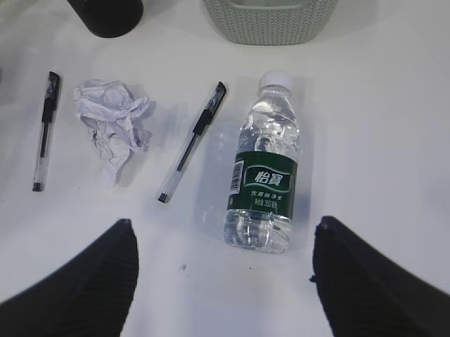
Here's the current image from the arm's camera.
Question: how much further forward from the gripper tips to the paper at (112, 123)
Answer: 23.5 cm.

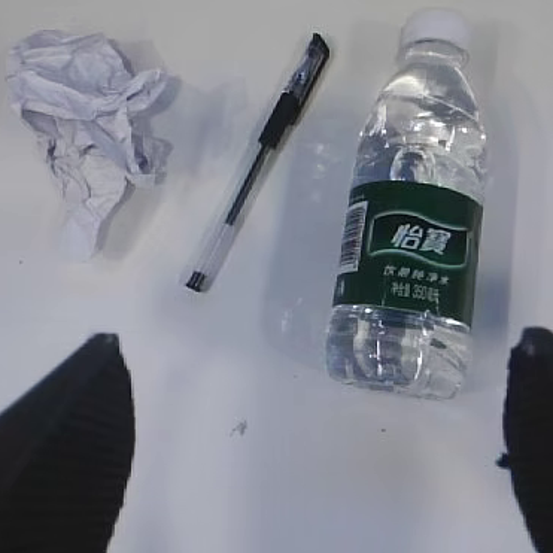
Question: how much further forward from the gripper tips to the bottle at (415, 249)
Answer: 16.0 cm.

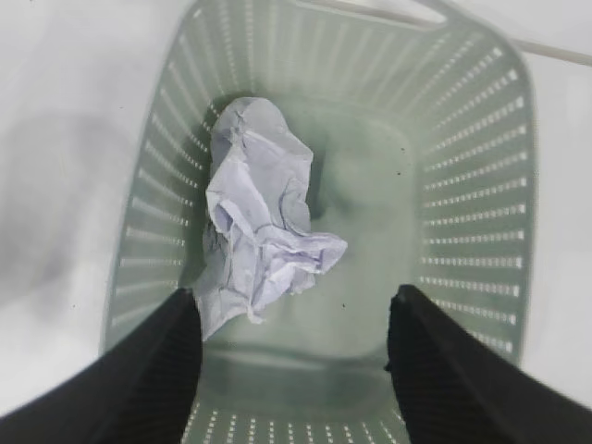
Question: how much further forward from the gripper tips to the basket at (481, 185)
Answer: 9.5 cm.

